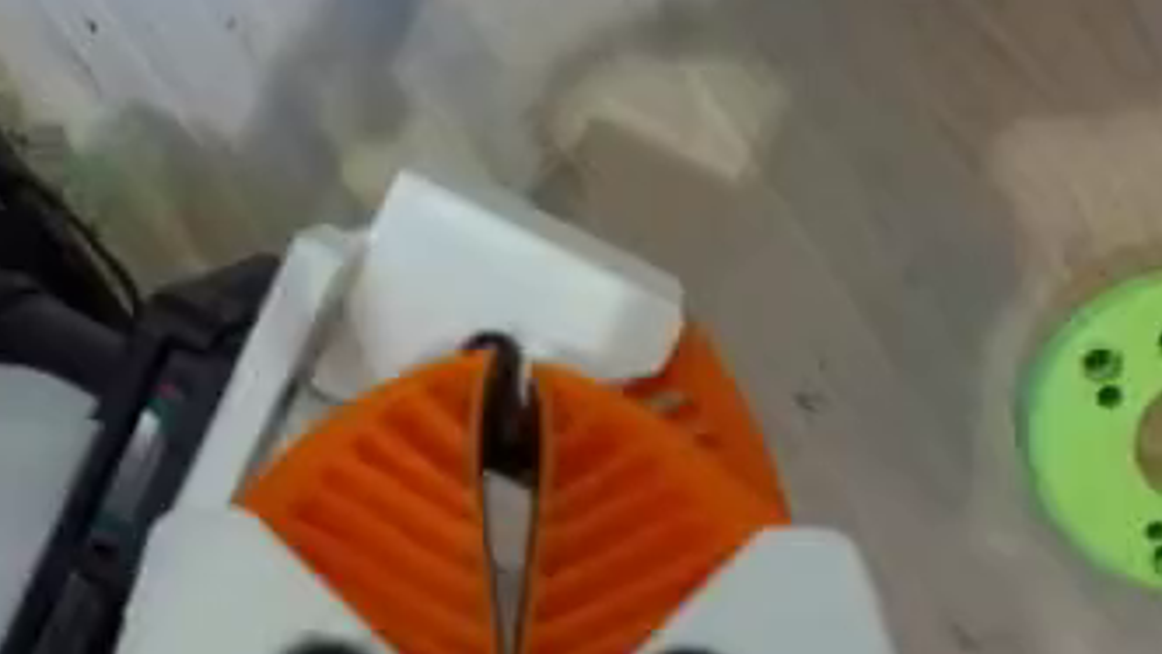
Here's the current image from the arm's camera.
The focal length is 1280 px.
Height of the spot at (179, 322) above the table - 189 mm.
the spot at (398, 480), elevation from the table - 263 mm.
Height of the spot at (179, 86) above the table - 0 mm.
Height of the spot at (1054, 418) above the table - 16 mm.
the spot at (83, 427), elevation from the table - 193 mm.
